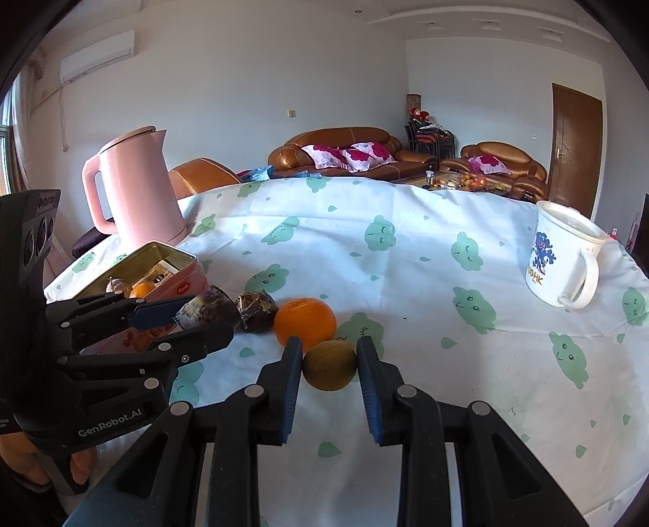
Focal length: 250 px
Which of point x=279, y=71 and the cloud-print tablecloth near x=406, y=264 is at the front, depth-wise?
cloud-print tablecloth near x=406, y=264

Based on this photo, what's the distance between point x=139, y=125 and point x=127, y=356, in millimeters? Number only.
2608

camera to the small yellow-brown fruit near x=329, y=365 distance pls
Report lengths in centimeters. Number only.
11.0

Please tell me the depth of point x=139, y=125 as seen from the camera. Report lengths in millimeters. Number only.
1471

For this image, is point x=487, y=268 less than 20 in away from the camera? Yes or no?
yes

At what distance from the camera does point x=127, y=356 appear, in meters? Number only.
0.086

